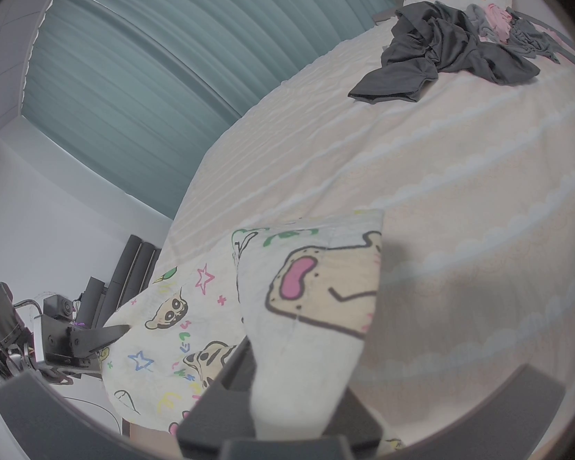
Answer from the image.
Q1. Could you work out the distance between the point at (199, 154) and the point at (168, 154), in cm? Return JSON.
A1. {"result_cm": 33.6}

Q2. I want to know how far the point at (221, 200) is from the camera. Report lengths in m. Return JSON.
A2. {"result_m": 0.483}

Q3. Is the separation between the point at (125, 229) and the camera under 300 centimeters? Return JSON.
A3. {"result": true}

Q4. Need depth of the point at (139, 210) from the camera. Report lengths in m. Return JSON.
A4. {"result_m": 1.794}

